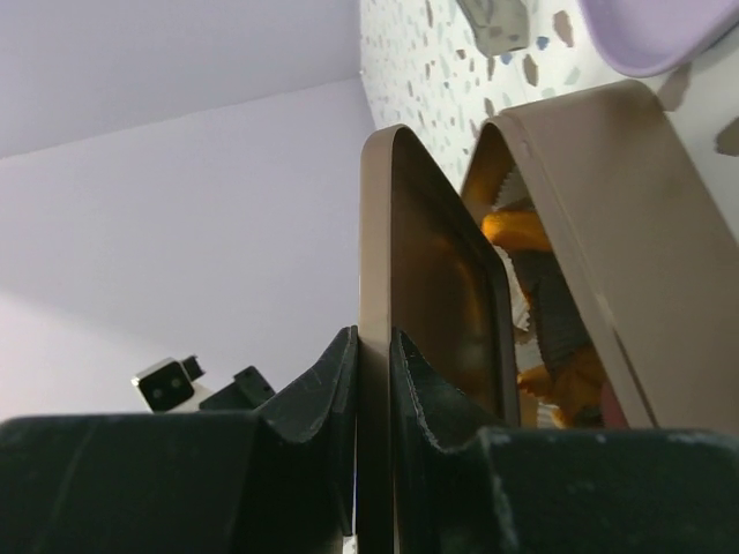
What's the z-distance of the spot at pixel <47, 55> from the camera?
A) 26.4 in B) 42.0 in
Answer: A
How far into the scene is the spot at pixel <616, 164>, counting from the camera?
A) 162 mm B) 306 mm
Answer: A
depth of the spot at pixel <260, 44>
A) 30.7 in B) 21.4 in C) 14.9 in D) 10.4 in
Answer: A
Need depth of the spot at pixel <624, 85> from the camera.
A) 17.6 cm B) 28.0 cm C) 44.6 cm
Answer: A
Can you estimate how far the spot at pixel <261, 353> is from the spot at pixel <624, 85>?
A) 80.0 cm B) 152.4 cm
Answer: A
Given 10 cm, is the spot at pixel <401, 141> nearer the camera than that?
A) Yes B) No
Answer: B
